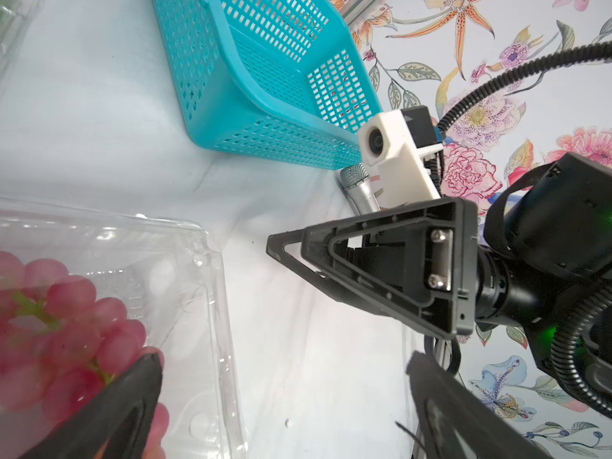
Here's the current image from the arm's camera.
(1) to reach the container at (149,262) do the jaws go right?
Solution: No
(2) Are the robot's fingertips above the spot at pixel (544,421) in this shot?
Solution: Yes
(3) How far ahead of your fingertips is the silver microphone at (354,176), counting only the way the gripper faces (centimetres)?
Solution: 35.8 centimetres
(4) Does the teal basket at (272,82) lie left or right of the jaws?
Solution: Left
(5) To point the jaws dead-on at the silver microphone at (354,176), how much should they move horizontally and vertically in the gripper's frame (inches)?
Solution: Right: 4.5 inches and down: 1.6 inches
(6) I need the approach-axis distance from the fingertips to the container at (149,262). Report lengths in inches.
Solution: 3.4 inches
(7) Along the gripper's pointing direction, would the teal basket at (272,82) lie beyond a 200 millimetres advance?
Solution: Yes
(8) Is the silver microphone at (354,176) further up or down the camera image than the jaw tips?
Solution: Up
